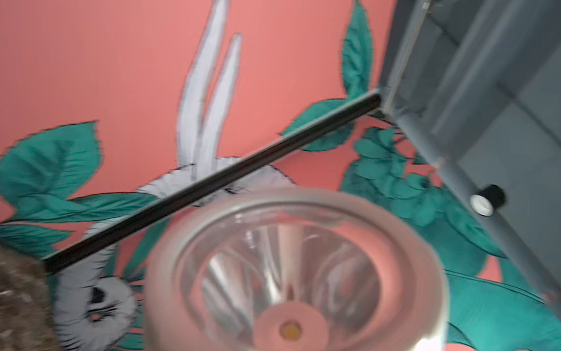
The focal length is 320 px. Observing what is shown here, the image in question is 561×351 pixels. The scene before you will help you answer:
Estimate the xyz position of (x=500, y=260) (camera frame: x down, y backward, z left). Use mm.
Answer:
(191, -737, -524)

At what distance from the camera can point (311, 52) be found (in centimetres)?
73.5

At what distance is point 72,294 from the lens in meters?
0.75

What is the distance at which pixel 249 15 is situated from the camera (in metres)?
0.60

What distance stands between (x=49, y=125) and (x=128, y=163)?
16.5 centimetres

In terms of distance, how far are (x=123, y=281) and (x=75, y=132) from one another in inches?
14.13

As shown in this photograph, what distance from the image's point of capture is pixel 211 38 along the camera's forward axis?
588mm

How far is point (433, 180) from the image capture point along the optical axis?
0.85m

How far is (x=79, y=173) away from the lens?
0.64 metres

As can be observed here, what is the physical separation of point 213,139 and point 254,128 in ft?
0.36

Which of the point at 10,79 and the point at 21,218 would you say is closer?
the point at 10,79

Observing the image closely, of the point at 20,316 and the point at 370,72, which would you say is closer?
the point at 20,316

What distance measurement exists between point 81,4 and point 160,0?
103mm

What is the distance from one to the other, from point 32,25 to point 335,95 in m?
0.65

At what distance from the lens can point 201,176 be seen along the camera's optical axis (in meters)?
0.84

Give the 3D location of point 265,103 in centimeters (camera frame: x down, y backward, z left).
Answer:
(-15.6, -77.3, 3.5)

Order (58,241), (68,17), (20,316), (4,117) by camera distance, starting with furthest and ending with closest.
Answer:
(58,241)
(20,316)
(4,117)
(68,17)

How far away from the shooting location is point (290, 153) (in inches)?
36.18

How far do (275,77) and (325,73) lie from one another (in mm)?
149

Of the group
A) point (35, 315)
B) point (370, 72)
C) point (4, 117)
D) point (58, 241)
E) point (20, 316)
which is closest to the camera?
point (4, 117)

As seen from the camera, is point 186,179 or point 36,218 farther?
point 186,179

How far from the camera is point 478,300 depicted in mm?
695

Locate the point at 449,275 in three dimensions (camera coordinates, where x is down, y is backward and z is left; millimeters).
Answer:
(220, -726, -398)
